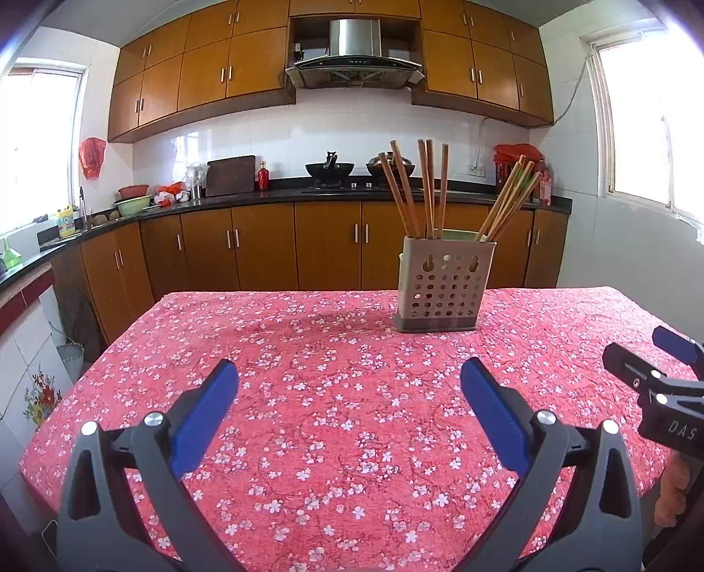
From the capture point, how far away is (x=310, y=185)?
1.881 m

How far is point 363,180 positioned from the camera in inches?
64.86

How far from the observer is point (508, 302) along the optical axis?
47.2 centimetres

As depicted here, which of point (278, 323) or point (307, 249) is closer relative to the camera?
point (278, 323)

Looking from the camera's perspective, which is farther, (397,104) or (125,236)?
(397,104)

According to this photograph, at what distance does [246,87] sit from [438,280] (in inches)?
69.61

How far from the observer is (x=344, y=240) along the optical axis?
1.510 metres

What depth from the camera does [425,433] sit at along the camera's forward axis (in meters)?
0.220

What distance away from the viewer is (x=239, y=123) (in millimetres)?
1702

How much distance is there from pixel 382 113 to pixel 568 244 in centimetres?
169.7

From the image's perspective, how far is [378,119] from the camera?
1.728 meters

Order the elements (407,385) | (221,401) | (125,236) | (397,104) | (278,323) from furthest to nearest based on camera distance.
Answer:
1. (397,104)
2. (125,236)
3. (278,323)
4. (407,385)
5. (221,401)

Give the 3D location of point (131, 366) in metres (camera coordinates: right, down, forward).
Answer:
(-0.303, 0.110, 0.272)

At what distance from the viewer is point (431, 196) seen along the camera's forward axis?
0.298m

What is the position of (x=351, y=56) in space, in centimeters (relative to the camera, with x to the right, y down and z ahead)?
(0.5, -136.7, 117.2)

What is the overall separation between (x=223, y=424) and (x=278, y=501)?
101 mm

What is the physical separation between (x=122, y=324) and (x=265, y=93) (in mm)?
1725

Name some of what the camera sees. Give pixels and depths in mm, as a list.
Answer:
- perforated utensil holder [441,286]: 364 mm
- red floral tablecloth [334,440]: 216 mm
